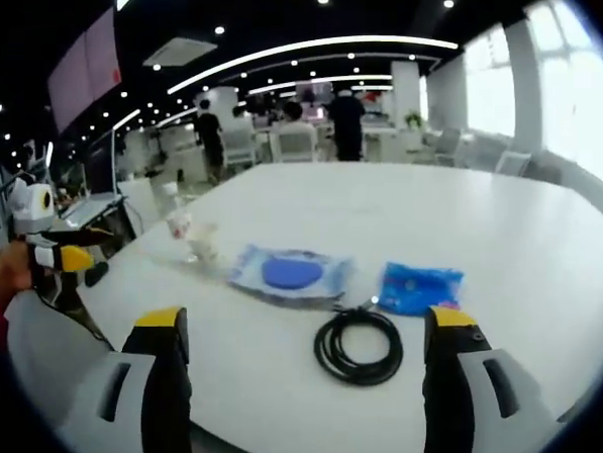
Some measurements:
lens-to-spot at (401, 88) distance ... 4.21 m.
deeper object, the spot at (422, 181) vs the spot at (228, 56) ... The spot at (228, 56).
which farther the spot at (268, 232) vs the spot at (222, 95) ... The spot at (222, 95).
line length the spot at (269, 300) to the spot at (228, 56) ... 4.83 m.
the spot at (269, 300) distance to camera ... 0.33 m.
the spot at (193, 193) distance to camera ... 3.63 m.
